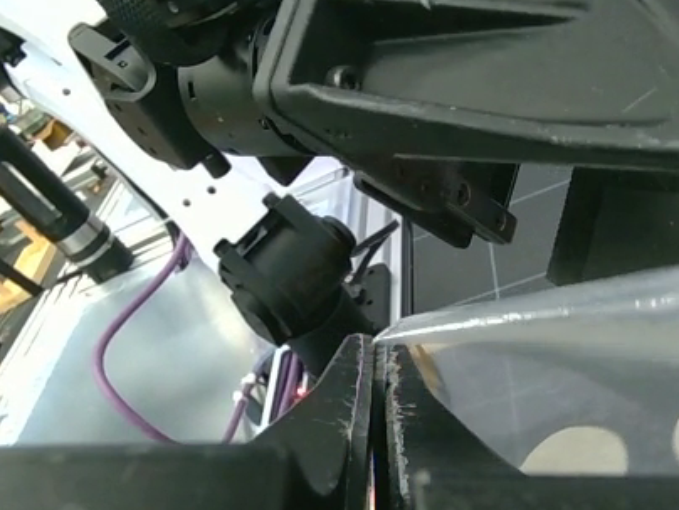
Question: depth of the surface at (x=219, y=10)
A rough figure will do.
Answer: 21 cm.

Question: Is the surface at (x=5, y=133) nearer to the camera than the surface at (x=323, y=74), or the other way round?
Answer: The surface at (x=323, y=74).

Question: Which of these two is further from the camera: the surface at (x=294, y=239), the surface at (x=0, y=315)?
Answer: The surface at (x=0, y=315).

